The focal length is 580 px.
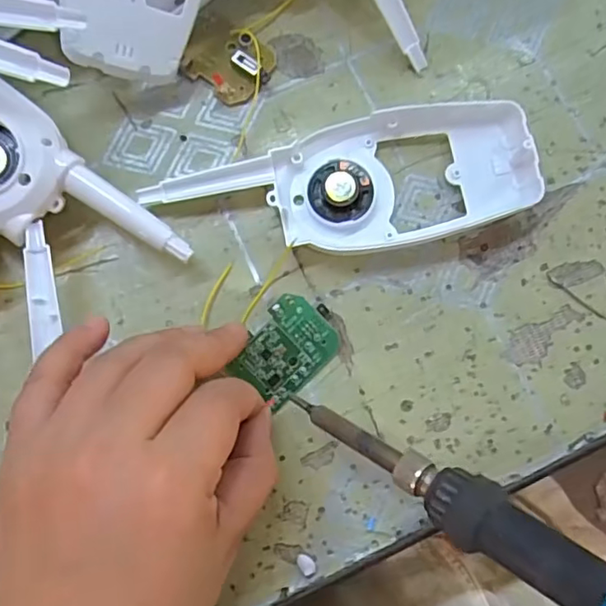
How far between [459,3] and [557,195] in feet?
0.35

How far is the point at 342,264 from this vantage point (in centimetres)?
25.5

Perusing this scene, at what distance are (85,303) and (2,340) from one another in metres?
0.04

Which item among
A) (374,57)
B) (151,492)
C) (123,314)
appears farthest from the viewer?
(374,57)

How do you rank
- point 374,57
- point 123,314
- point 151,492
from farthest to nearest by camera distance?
point 374,57 → point 123,314 → point 151,492

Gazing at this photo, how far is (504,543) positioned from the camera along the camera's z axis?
16.7 cm

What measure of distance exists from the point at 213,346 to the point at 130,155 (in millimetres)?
110

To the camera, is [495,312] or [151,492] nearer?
[151,492]

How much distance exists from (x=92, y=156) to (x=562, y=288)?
217 mm

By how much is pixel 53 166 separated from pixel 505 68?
20.9 cm

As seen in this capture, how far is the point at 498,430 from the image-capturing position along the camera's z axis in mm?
240

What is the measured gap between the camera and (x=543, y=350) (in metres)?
0.25

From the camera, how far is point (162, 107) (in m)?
0.27

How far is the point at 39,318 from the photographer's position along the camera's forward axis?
0.23 metres

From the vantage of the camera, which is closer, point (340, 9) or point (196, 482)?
point (196, 482)

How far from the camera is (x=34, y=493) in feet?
0.54

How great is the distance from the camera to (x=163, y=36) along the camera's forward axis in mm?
246

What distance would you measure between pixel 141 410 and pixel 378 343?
110mm

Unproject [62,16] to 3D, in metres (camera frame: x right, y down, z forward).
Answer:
(-0.089, -0.105, 0.214)

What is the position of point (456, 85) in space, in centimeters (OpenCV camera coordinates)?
(7.2, -10.3, 27.3)

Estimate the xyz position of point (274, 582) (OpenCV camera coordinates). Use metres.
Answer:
(-0.011, 0.110, 0.228)

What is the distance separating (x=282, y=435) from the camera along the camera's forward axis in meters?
0.24

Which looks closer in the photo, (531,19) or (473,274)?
(473,274)
